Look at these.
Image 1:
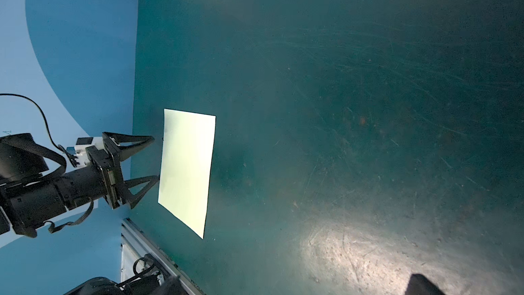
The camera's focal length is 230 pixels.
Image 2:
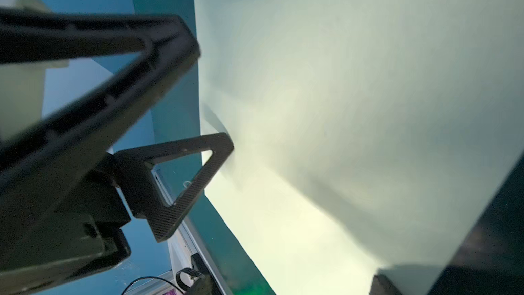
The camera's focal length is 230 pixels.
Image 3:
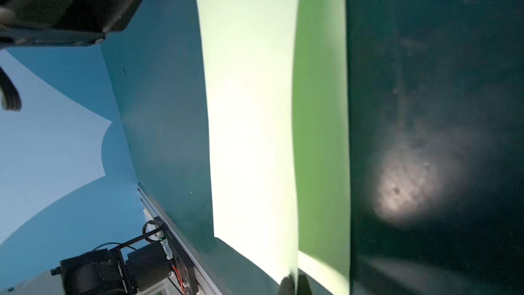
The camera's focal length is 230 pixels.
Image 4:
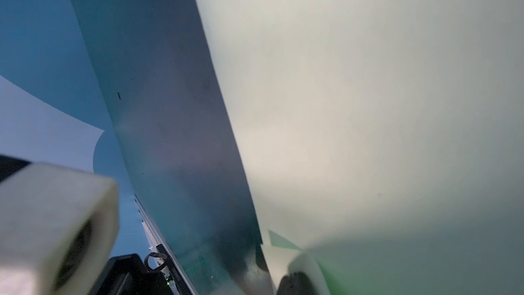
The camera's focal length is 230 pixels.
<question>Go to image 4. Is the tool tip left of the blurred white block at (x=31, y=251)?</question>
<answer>No.</answer>
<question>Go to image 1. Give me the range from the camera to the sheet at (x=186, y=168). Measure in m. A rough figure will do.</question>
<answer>0.43 metres.</answer>
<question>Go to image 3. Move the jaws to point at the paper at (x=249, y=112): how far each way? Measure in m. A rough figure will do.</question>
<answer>Left by 0.02 metres, then up by 0.06 metres.</answer>
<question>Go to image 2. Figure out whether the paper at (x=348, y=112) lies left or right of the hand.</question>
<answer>Right.</answer>
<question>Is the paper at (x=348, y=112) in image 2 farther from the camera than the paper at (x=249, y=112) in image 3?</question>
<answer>No.</answer>
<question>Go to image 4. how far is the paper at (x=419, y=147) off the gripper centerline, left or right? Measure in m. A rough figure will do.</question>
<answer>Right by 0.03 metres.</answer>
